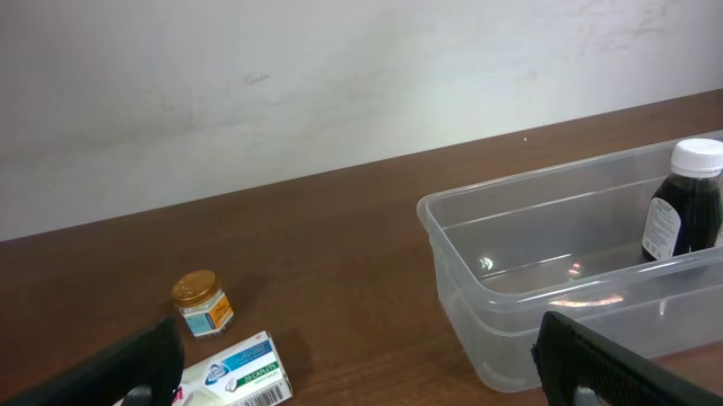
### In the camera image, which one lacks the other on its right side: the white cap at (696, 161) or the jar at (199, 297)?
The white cap

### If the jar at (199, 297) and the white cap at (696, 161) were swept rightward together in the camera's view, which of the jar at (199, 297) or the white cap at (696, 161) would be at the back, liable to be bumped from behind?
The jar

